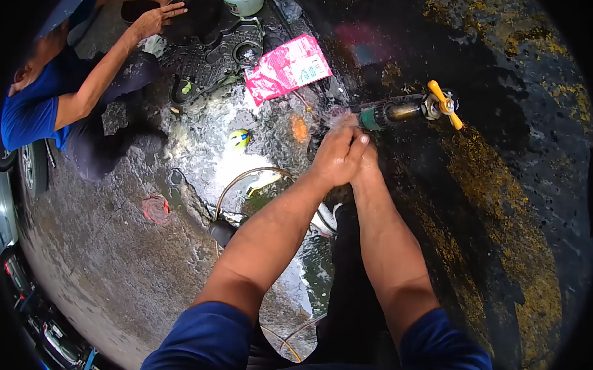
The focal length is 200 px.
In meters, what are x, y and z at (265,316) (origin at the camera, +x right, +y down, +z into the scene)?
(-0.212, 0.893, 1.132)

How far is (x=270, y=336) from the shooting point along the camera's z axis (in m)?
1.237

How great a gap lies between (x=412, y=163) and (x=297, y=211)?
0.393 m

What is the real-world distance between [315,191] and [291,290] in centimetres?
95.1

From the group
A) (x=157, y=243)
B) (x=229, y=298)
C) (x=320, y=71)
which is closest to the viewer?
(x=229, y=298)

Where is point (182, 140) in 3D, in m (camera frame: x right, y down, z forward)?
(-0.494, -0.197, 0.755)

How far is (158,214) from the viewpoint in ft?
2.770

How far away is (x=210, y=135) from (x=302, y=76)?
1.449ft

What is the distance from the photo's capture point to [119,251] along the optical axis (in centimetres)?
88.5

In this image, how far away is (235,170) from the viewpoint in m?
0.827

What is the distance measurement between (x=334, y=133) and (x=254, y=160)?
525 millimetres

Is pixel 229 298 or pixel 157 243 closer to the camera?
pixel 229 298

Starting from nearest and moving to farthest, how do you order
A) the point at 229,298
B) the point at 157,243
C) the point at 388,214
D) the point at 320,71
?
1. the point at 229,298
2. the point at 388,214
3. the point at 320,71
4. the point at 157,243

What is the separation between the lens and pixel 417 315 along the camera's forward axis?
0.195 m

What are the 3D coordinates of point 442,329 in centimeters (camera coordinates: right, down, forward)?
(19.0, 18.6, 15.4)

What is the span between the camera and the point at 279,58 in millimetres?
636

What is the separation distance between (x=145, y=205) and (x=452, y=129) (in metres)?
1.224

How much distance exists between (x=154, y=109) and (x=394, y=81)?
0.939 metres

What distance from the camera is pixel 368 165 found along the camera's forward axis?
14.38 inches

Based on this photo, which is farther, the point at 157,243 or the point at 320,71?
the point at 157,243

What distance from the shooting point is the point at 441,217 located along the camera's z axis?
1.424 feet

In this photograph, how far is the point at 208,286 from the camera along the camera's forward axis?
21.7 cm

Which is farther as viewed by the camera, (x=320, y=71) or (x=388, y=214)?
(x=320, y=71)
